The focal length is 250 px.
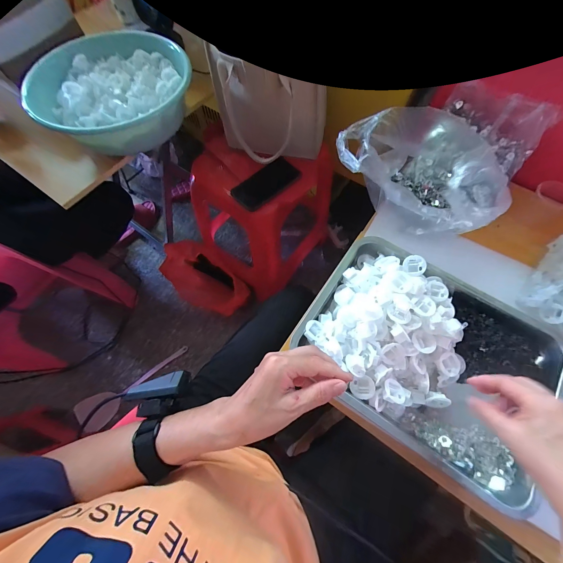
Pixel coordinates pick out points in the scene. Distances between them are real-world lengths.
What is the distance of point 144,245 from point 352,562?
4.977 feet

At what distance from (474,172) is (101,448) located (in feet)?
1.809

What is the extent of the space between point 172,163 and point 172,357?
0.767 metres

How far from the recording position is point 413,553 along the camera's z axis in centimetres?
44.6

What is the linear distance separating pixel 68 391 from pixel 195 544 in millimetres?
1188

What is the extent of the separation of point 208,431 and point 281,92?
56.6 centimetres

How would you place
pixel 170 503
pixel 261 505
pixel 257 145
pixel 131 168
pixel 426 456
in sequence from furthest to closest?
pixel 131 168, pixel 257 145, pixel 426 456, pixel 261 505, pixel 170 503

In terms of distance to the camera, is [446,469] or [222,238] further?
[222,238]

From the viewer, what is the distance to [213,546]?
214 mm

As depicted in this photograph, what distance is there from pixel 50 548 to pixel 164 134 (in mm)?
668

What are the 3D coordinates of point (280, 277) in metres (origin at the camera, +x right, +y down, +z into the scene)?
(-0.004, -0.015, 0.910)

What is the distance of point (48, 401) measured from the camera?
102.0 cm

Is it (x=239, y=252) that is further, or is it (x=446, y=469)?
(x=239, y=252)

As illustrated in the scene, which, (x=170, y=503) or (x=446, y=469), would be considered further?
(x=446, y=469)

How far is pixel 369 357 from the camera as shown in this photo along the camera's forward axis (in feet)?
1.169

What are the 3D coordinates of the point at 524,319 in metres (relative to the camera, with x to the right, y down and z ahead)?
(0.394, 0.061, 0.404)

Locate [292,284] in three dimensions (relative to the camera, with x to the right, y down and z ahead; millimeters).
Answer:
(49, 13, 1075)

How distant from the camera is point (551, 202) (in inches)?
18.68

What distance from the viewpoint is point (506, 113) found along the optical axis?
0.481 m

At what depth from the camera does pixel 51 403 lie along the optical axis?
101.8 centimetres

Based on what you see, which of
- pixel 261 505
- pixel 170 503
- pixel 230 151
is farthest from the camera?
pixel 230 151

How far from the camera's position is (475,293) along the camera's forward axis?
0.428m

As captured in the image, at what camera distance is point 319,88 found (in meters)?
0.496
